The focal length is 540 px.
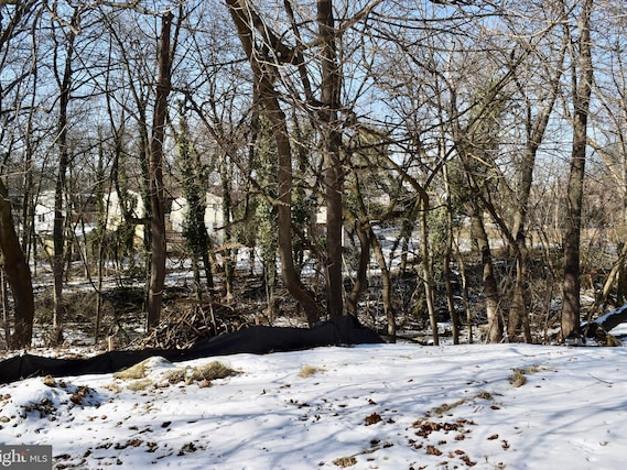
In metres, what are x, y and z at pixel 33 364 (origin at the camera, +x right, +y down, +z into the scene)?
(-2.56, 1.19, 5.03)

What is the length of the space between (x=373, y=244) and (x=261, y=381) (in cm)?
671

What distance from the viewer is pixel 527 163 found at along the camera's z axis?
8681 millimetres

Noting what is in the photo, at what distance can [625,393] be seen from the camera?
3401 millimetres

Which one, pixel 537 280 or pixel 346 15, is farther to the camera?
pixel 537 280

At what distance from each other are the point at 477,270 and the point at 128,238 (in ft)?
46.3

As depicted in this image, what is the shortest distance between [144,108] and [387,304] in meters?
7.72

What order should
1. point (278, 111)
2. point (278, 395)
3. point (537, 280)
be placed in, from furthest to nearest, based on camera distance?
point (537, 280) > point (278, 111) > point (278, 395)

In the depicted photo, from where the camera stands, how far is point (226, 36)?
9342mm

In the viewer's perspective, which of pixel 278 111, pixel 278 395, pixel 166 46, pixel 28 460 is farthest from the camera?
pixel 166 46

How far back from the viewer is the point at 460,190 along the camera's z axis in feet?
35.2

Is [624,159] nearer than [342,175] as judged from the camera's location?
No

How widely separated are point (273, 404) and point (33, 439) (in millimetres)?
1536

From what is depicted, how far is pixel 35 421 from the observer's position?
3688 mm

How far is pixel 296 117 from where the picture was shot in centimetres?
679

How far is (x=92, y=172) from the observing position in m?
21.0

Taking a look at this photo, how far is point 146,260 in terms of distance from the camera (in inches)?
751

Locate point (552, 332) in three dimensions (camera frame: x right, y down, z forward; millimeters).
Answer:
(5385, 2209, 12035)

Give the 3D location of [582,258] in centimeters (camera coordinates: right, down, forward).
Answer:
(695, 60, 1380)

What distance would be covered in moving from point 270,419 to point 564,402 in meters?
1.87

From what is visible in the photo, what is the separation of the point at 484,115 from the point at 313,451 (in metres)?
7.19

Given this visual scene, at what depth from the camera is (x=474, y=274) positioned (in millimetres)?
15983

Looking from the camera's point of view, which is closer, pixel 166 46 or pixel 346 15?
pixel 346 15
